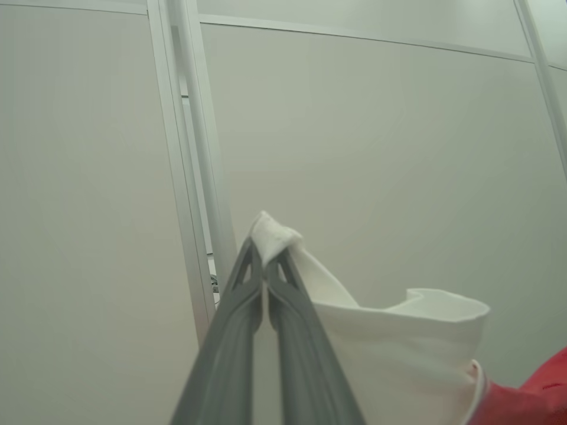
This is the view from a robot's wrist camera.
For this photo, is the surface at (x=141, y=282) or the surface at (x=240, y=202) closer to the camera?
The surface at (x=141, y=282), by the look of it.

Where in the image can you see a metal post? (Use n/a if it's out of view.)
(x=210, y=176)

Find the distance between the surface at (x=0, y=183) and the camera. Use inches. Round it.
Its depth is about 12 inches.

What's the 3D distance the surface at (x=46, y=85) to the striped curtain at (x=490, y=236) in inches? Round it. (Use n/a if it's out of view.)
n/a

